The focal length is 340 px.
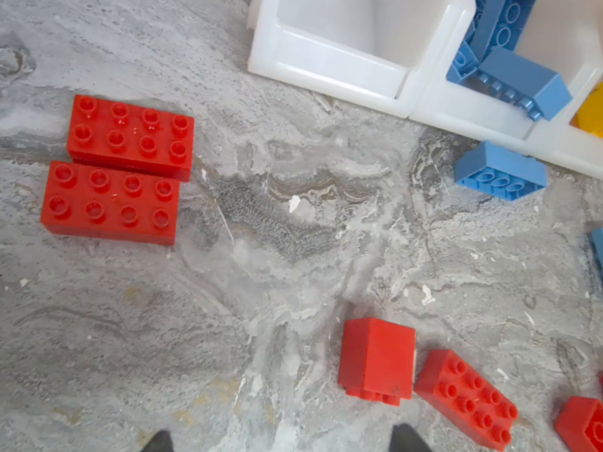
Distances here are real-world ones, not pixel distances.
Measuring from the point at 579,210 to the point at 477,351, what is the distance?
0.643ft

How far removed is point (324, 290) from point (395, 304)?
0.056m

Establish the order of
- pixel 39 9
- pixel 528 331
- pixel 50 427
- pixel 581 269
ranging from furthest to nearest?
pixel 581 269
pixel 528 331
pixel 39 9
pixel 50 427

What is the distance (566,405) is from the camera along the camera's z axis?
27.2 cm

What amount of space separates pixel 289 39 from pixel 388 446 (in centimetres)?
24.8

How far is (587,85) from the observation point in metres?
0.276

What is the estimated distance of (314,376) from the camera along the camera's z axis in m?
0.210

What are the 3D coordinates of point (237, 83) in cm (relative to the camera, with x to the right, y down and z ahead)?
(-4.6, -9.3, 24.7)

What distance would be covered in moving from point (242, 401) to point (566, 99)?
300 mm

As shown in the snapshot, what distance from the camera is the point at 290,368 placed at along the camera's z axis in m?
0.205

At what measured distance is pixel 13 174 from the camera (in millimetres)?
179

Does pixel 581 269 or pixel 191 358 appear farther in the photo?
pixel 581 269

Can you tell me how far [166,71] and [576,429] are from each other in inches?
14.64

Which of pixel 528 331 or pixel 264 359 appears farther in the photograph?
pixel 528 331

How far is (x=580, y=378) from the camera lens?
0.294m

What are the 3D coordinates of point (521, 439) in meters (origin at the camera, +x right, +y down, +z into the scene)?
(0.163, 0.149, 0.255)

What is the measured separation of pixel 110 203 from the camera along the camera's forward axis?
0.178m

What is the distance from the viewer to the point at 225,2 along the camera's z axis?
263 mm

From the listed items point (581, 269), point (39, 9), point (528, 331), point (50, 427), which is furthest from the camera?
point (581, 269)

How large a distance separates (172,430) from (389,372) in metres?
0.123

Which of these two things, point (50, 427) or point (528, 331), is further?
point (528, 331)

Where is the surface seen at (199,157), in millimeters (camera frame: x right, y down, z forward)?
(-67, -41, 221)

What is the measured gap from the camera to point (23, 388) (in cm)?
15.4
